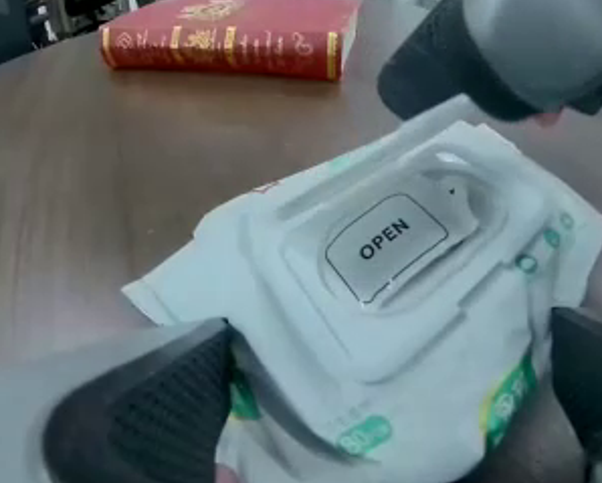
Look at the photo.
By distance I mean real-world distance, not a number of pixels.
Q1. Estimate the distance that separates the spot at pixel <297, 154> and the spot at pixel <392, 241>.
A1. roughly 11.3 centimetres

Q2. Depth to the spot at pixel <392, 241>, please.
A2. 10.4 centimetres, roughly.

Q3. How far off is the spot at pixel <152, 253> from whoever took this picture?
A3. Somewhere near 15.7 centimetres.

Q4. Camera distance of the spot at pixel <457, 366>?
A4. 7.9 centimetres from the camera.

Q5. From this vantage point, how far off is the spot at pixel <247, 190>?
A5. The camera is 17.8 centimetres from the spot at pixel <247, 190>.

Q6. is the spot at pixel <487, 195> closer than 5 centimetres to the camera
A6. No.

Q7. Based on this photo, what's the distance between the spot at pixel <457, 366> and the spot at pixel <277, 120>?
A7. About 20.2 centimetres apart.

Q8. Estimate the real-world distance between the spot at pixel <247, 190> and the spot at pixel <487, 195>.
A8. ~12.8 centimetres

